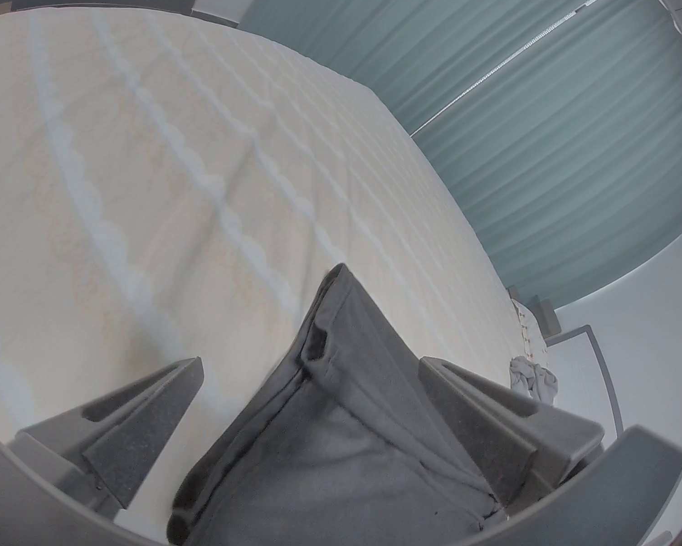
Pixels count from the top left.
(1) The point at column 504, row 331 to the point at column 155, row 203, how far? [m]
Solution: 0.968 m.
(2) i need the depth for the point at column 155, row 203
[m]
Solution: 0.105 m.
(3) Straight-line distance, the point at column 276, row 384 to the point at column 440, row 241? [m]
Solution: 0.477 m.
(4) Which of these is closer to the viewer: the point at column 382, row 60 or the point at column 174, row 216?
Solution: The point at column 174, row 216.
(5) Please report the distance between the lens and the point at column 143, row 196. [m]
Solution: 0.099 m.
